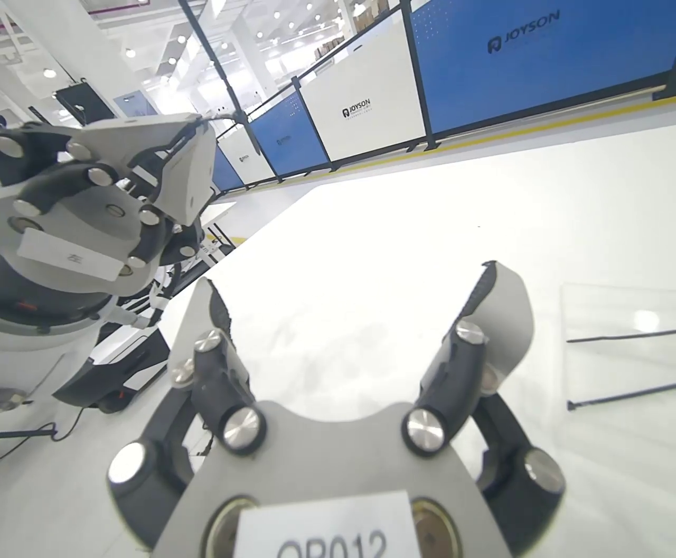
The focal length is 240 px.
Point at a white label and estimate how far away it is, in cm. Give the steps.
Location: (374, 526)
Opposite edges: (238, 524), (413, 524)
Apparent size = 413 - 238 = 175 px
Actual size ≈ 3.2 cm
Distance from the camera = focal length · actual size / apparent size = 240 · 3.2 / 175 = 4.4 cm
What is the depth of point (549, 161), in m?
0.360
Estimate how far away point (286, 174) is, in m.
3.366
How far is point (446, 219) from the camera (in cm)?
35.6
